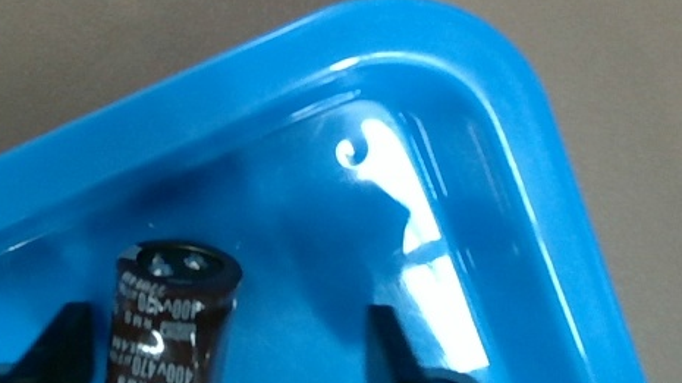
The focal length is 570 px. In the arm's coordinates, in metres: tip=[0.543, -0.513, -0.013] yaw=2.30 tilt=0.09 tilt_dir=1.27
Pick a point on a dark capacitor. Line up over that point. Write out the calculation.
Dark capacitor: at (166, 351)
Spot straight below the gripper: (228, 344)
Gap right in the image ≈ -0.012 m
Gap up in the image ≈ 0.019 m
Image right, in the arm's axes = (cos(yaw), sin(yaw)) = (cos(2.30), sin(2.30)) = (-0.666, 0.746)
Image up, in the arm's axes = (-sin(yaw), cos(yaw)) = (-0.746, -0.666)
Move = gap right × image right + gap up × image up = -0.012 × (-0.666, 0.746) + 0.019 × (-0.746, -0.666) = (-0.006, -0.022) m
Target = tip + move = (0.543, -0.513) + (-0.006, -0.022) = (0.537, -0.535) m
Distance to move = √((-0.006)² + (-0.022)²) = 0.023 m
Already lined up (within 0.02 m)? 0.023 ≥ 0.02, so no
